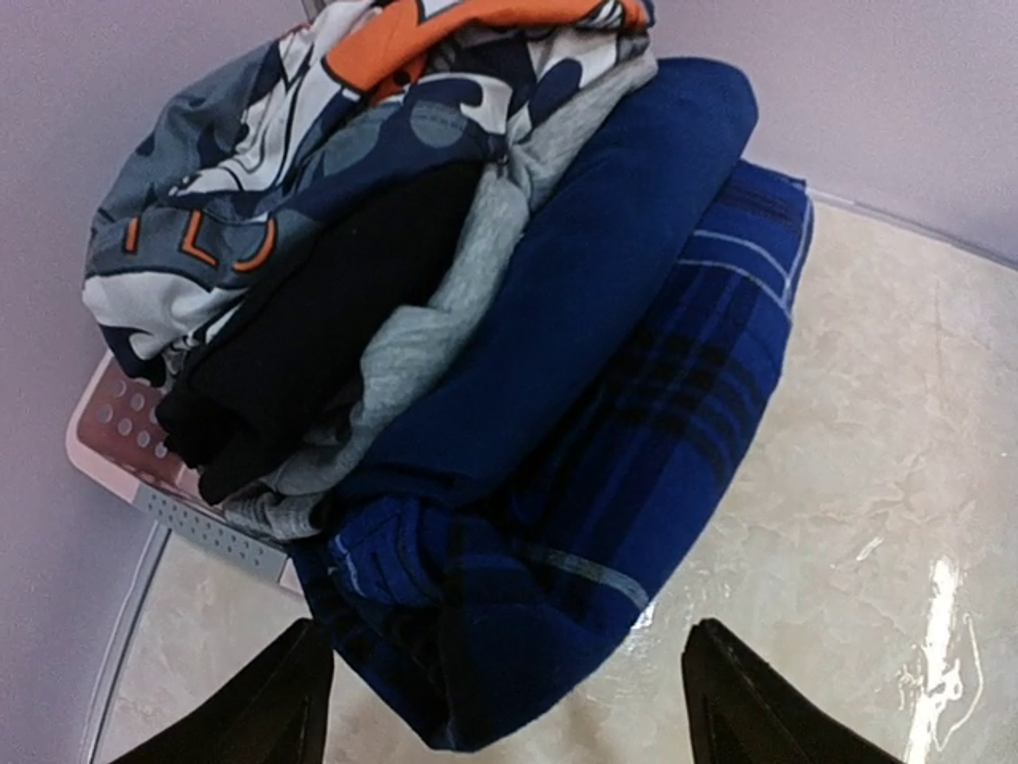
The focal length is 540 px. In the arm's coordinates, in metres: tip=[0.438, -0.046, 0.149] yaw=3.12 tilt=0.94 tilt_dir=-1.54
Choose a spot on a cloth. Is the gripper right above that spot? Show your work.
Cloth: pixel (419, 341)
Spot straight below the gripper: (506, 654)
Error right in the image ≈ -0.023 m
Error up in the image ≈ 0.072 m
Image right, in the arm's axes = (cos(yaw), sin(yaw)) = (cos(3.12), sin(3.12)) = (-1.000, 0.022)
Image up, in the arm's axes = (-sin(yaw), cos(yaw)) = (-0.022, -1.000)
Move = error right × image right + error up × image up = -0.023 × (-1.000, 0.022) + 0.072 × (-0.022, -1.000) = (0.021, -0.073) m
Target = tip + move = (0.438, -0.046) + (0.021, -0.073) = (0.459, -0.119) m
Length of the move = √(0.021² + (-0.073)²) = 0.076 m
Lined up (within 0.02 m)? 0.076 ≥ 0.02, so no
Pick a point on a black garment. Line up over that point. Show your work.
Black garment: pixel (242, 405)
Spot straight below the gripper: (506, 654)
Error right in the image ≈ -0.065 m
Error up in the image ≈ 0.053 m
Image right, in the arm's axes = (cos(yaw), sin(yaw)) = (cos(3.12), sin(3.12)) = (-1.000, 0.022)
Image up, in the arm's axes = (-sin(yaw), cos(yaw)) = (-0.022, -1.000)
Move = error right × image right + error up × image up = -0.065 × (-1.000, 0.022) + 0.053 × (-0.022, -1.000) = (0.064, -0.054) m
Target = tip + move = (0.438, -0.046) + (0.064, -0.054) = (0.502, -0.100) m
Length of the move = √(0.064² + (-0.054)²) = 0.084 m
Lined up already (within 0.02 m)? 0.084 ≥ 0.02, so no
